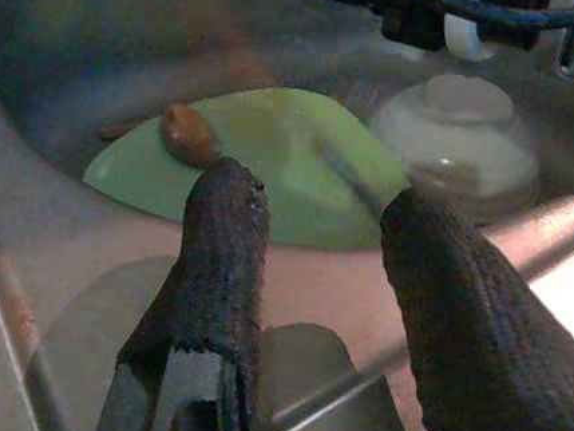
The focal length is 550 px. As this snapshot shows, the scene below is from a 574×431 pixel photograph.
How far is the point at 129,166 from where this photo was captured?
0.39m

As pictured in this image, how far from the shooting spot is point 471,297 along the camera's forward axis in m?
0.07

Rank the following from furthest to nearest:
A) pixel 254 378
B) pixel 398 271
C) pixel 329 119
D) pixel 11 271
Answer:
pixel 329 119 > pixel 11 271 > pixel 398 271 > pixel 254 378

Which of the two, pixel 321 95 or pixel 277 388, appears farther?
pixel 321 95

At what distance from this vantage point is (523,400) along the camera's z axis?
6.0cm

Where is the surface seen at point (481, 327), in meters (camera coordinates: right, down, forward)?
(0.024, 0.014, 0.068)

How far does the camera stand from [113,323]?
109 mm

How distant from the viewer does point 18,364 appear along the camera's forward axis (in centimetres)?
10.2

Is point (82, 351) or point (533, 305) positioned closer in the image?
point (533, 305)

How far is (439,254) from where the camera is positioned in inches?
3.19

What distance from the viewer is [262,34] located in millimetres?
513

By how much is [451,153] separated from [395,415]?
350mm

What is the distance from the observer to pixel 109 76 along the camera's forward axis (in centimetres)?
42.5

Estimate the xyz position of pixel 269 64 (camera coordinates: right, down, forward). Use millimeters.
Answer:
(-17, -143, 513)

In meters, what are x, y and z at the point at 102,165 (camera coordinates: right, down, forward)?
(-0.131, -0.035, 0.379)

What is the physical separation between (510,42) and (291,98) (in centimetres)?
26.6

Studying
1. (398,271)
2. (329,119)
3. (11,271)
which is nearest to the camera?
(398,271)

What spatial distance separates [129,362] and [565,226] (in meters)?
0.13

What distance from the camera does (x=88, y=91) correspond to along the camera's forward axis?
0.41 metres

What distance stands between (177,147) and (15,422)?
1.048 feet

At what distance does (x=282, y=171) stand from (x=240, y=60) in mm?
148

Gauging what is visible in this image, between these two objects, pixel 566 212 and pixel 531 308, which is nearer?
pixel 531 308
